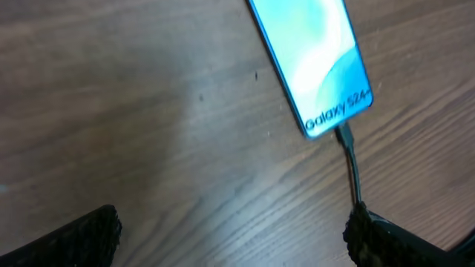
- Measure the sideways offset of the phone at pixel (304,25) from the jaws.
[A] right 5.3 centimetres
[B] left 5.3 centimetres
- A
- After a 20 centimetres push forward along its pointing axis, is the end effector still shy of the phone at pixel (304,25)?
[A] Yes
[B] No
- B
